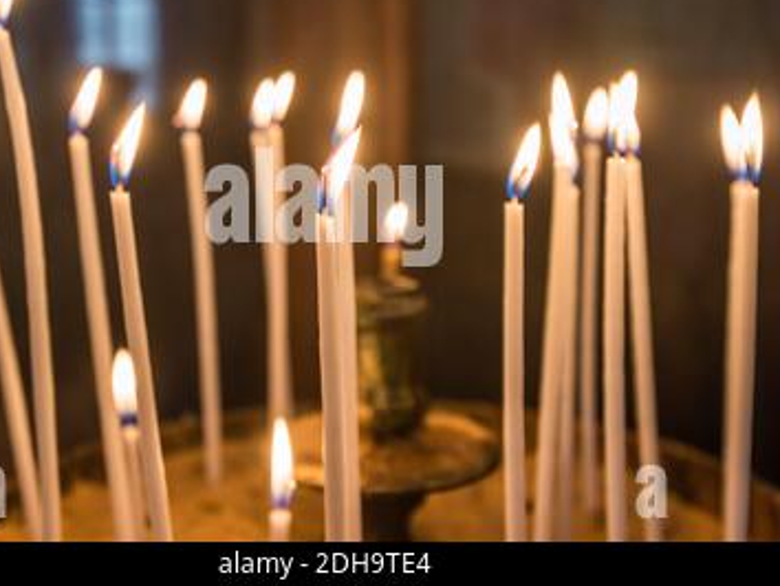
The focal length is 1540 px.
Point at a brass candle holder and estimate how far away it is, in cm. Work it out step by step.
Position in the image: (397, 417)
Endpoints: (384, 265), (408, 536)
Span in pixels = sqrt((408 - 384)^2 + (536 - 265)^2) = 272 px
True span ≈ 11.9 cm
Distance from the camera = focal length * true span / span in pixels = 1540 * 11.9 / 272 = 67.4 cm
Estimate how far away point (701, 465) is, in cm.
73.3
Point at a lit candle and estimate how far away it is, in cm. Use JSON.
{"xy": [31, 245], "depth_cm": 60.4}
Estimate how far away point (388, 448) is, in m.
0.670
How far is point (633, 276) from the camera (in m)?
0.623
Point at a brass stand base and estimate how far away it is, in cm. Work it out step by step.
Position in the image: (404, 465)
Endpoints: (296, 476), (499, 454)
Span in pixels = sqrt((499 - 296)^2 + (476 - 454)^2) = 204 px
True span ≈ 8.7 cm
Distance from the camera = focal length * true span / span in pixels = 1540 * 8.7 / 204 = 65.7 cm
